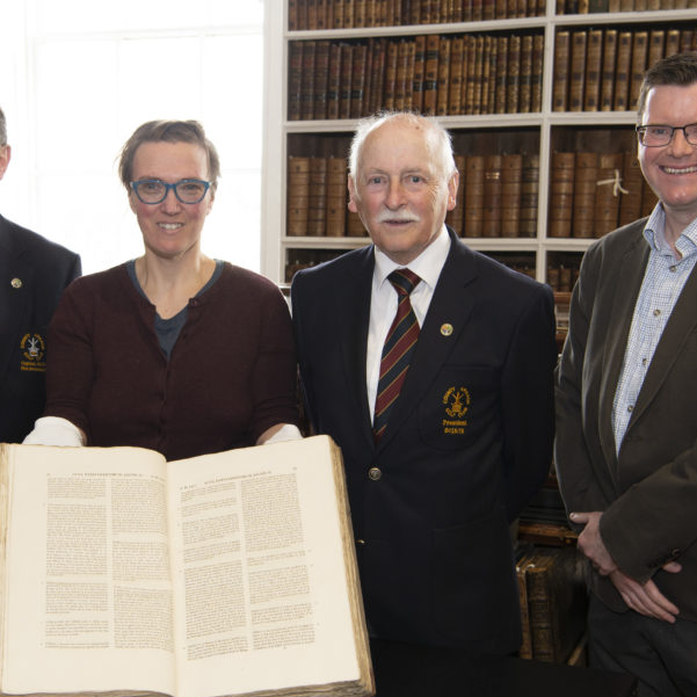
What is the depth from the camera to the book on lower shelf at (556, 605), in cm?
241.0
